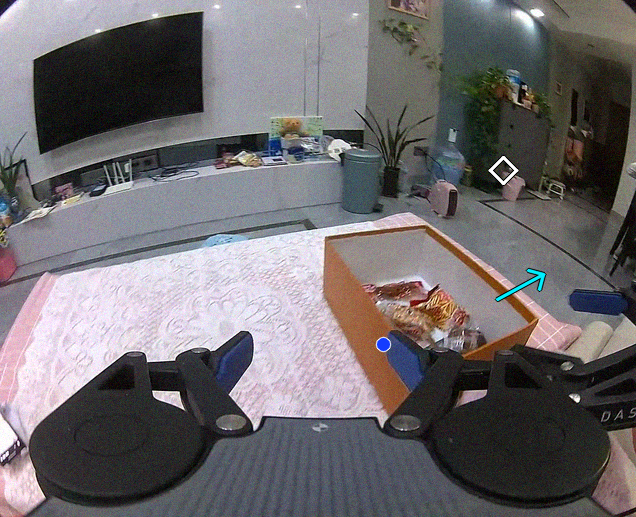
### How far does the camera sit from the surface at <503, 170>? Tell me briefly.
7.8ft.

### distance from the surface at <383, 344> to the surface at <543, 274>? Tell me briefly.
Around 5.2ft, point to point.

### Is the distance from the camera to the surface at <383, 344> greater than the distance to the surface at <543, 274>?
nope

